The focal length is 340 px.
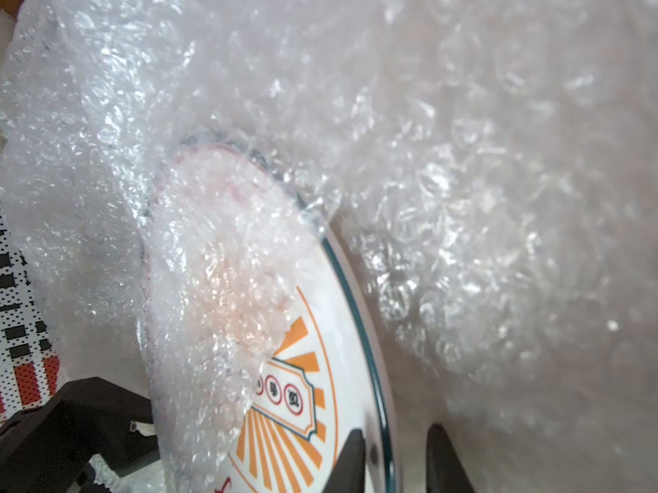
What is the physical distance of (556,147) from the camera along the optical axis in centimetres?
6.0

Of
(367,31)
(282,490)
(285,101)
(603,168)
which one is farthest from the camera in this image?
(282,490)

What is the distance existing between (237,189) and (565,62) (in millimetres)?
105

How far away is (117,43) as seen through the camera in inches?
7.04

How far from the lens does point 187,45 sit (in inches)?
5.76

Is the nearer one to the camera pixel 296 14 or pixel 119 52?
pixel 296 14

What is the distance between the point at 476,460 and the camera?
78mm

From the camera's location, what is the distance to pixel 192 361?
6.82 inches

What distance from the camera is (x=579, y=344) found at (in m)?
0.061

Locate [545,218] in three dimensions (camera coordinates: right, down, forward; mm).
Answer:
(44, -5, 63)

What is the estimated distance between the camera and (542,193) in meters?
0.063

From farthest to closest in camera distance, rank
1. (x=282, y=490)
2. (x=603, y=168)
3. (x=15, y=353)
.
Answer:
(x=15, y=353), (x=282, y=490), (x=603, y=168)

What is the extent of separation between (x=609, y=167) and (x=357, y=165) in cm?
5.7

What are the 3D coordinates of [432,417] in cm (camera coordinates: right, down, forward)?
(2.7, 4.2, 8.5)

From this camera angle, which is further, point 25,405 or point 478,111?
point 25,405

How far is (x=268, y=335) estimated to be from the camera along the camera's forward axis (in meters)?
0.133

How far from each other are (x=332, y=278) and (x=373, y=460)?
0.046 metres

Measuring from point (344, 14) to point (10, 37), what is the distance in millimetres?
437

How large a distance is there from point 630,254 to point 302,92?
93 mm

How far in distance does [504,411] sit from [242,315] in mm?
102

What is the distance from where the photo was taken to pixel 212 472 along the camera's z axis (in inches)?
7.06

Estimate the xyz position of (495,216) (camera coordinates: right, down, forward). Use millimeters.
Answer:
(35, -6, 68)

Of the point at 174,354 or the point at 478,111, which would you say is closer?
the point at 478,111
